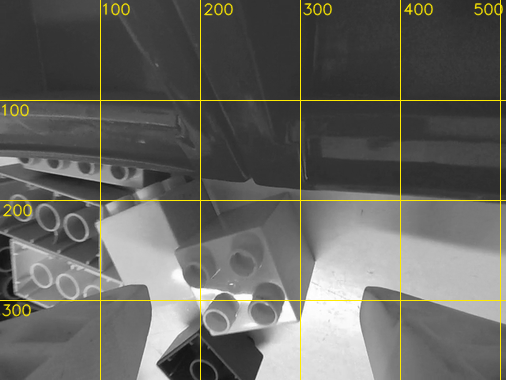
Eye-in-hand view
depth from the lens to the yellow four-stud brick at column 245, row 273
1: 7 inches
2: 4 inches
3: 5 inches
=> 2
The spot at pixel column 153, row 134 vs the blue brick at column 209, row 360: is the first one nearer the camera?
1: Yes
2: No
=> 1
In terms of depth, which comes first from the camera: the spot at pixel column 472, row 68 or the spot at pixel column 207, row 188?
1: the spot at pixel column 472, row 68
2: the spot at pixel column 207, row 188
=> 1
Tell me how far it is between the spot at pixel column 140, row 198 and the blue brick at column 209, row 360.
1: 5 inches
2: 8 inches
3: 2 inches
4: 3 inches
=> 4
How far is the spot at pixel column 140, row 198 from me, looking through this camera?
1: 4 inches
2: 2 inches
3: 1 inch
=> 1
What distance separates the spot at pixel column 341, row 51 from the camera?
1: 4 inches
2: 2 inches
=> 1
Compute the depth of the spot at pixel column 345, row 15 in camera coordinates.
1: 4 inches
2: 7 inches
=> 1
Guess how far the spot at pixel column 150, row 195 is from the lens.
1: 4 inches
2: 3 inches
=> 1
